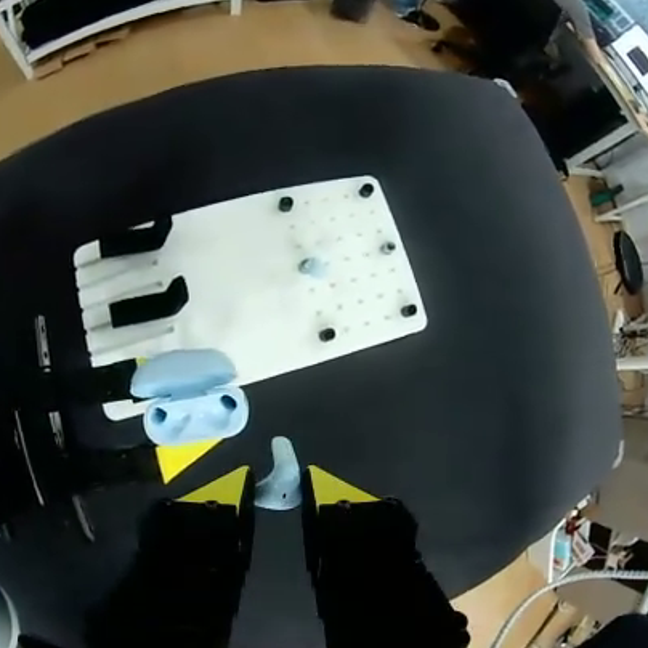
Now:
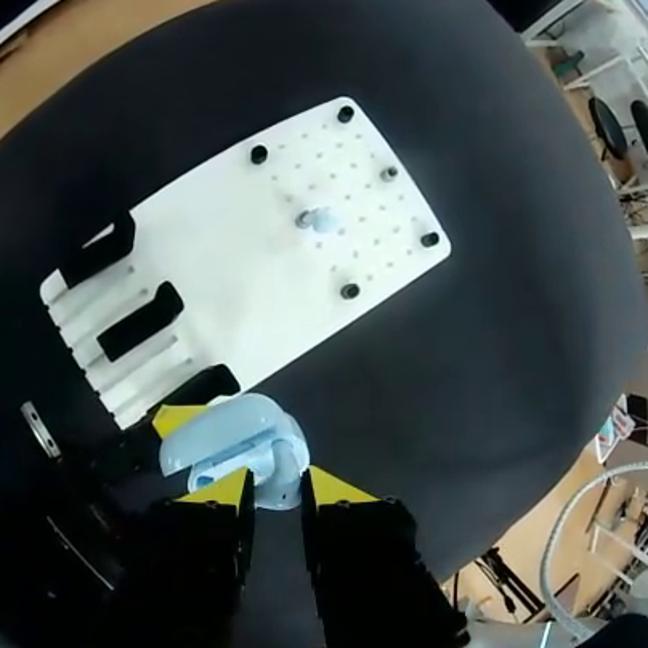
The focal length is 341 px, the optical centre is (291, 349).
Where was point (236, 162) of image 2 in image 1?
[266, 205]
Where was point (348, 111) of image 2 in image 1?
[369, 188]
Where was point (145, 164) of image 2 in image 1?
[194, 183]
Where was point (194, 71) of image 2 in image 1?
[257, 121]
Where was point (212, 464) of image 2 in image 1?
[171, 399]
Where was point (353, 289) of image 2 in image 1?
[330, 334]
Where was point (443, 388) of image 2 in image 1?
[391, 446]
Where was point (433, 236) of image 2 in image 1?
[412, 308]
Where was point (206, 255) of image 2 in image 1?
[218, 271]
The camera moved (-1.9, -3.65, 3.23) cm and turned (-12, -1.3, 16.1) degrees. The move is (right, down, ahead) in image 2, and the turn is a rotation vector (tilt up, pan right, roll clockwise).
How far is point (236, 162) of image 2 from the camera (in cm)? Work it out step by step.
Same point in image 1: (266, 205)
Lens distortion: too large to triangulate
Estimated depth ≈ 22.2 cm
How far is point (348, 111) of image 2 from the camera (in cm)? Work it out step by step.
Same point in image 1: (369, 188)
Lens distortion: too large to triangulate
Estimated depth ≈ 21.8 cm
